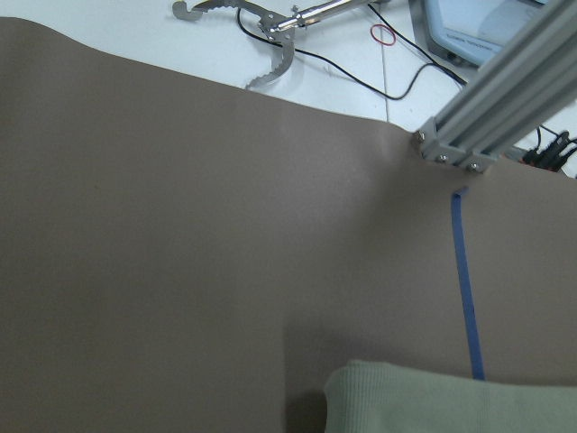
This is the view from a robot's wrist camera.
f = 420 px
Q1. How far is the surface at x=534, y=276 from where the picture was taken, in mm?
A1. 356

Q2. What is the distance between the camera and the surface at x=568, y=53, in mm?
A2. 263

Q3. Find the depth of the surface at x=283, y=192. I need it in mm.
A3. 312

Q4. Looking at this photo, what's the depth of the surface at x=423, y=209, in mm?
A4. 347

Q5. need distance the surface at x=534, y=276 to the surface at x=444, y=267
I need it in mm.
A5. 91

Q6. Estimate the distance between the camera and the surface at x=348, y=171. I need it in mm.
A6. 340

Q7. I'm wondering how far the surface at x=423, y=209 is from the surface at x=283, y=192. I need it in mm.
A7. 121

